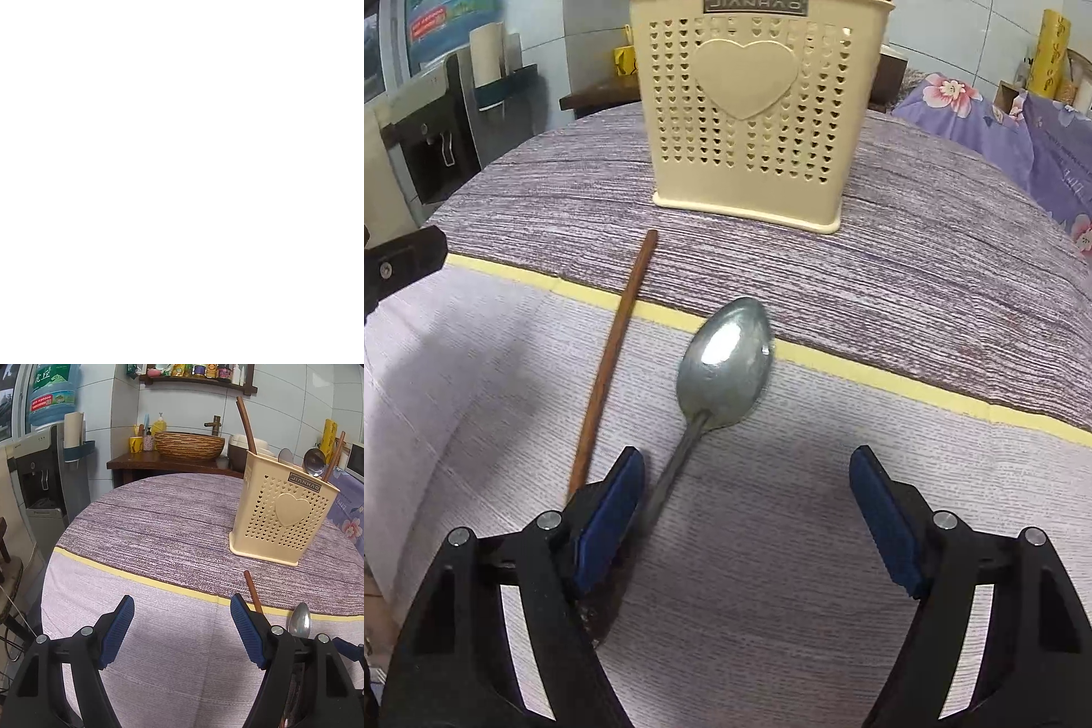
What is the direct line distance between the loose brown chopstick at 614,342 and the loose metal spoon at 724,359?
A: 6 centimetres B: 10 centimetres
Answer: A
Distance of the loose metal spoon at 724,359 from the lens?
A: 13 centimetres B: 43 centimetres C: 23 centimetres D: 7 centimetres
Answer: A
Is pixel 525,108 out past 27 centimetres from the camera?
A: No B: Yes
Answer: B
Which is nearer in depth, the loose brown chopstick at 614,342 or pixel 764,460?
A: the loose brown chopstick at 614,342 B: pixel 764,460
Answer: B
How much more distant from the viewpoint is pixel 782,306 than pixel 603,640?
A: 23 centimetres B: 8 centimetres C: 14 centimetres
Answer: B
Give me the range from the camera to pixel 512,359.
A: 8 centimetres B: 15 centimetres
Answer: B
